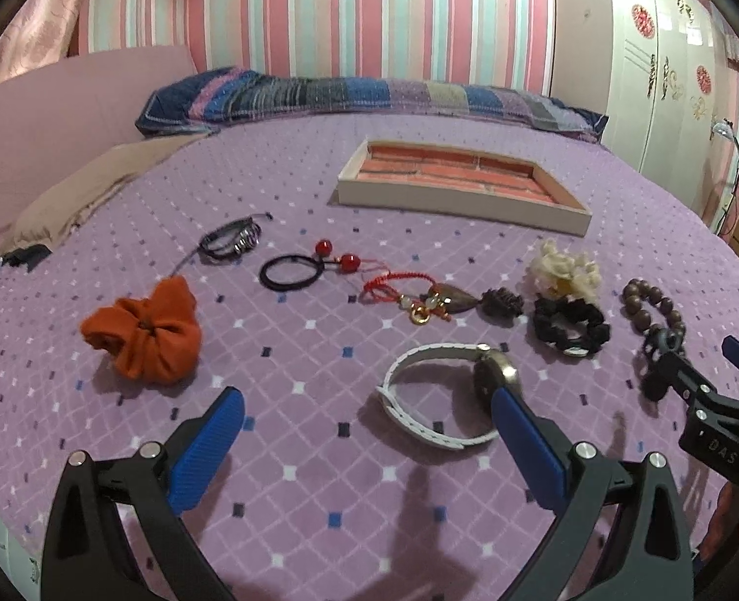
- What's the distance from my viewpoint to the spot at (273, 90) in centimetres? Just the number.
= 98.3
- How do the spot at (241, 130) and the white-strapped watch at (444, 393) compare, which is closer to the camera?
= white-strapped watch at (444, 393)
- Between the spot at (504, 65) and the spot at (491, 474), which is at greater depth?
= spot at (504, 65)
- Give the depth of the orange scrunchie at (145, 332) relative to the camera. Measure in centimetres. Just the number.
= 14.9
- Looking at this photo, what's the depth of the spot at (154, 230) in centimetres? Just the number.
= 32.0
- Between the spot at (183, 445) and the spot at (126, 307), which is nearer the lens?
= spot at (183, 445)
